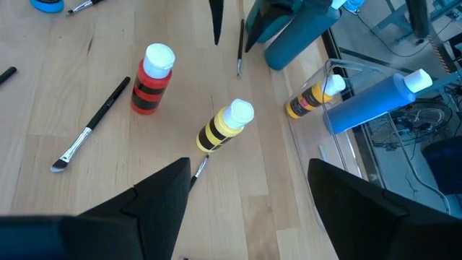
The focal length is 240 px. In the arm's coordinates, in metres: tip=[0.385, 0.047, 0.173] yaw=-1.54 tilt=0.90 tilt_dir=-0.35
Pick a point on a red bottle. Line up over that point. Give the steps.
Red bottle: pixel (152, 80)
Spot straight below the gripper: (167, 212)
Gap right in the image ≈ -0.045 m
Gap up in the image ≈ 0.113 m
Image right, in the arm's axes = (cos(yaw), sin(yaw)) = (cos(-1.54), sin(-1.54)) = (0.031, -1.000)
Image up, in the arm's axes = (-sin(yaw), cos(yaw)) = (1.000, 0.031)
Move = gap right × image right + gap up × image up = -0.045 × (0.031, -1.000) + 0.113 × (1.000, 0.031) = (0.112, 0.049) m
Goal = tip + move = (0.385, 0.047) + (0.112, 0.049) = (0.497, 0.096) m
Length of the move = √(0.112² + 0.049²) = 0.122 m
Already lined up (within 0.02 m)? 0.122 ≥ 0.02, so no
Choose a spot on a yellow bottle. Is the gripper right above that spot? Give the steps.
Yellow bottle: pixel (225, 126)
Spot straight below the gripper: (167, 212)
Gap right in the image ≈ 0.038 m
Gap up in the image ≈ 0.082 m
Image right, in the arm's axes = (cos(yaw), sin(yaw)) = (cos(-1.54), sin(-1.54)) = (0.031, -1.000)
Image up, in the arm's axes = (-sin(yaw), cos(yaw)) = (1.000, 0.031)
Move = gap right × image right + gap up × image up = 0.038 × (0.031, -1.000) + 0.082 × (1.000, 0.031) = (0.083, -0.035) m
Goal = tip + move = (0.385, 0.047) + (0.083, -0.035) = (0.468, 0.012) m
Length of the move = √(0.083² + (-0.035)²) = 0.090 m
Lined up (within 0.02 m)? 0.090 ≥ 0.02, so no
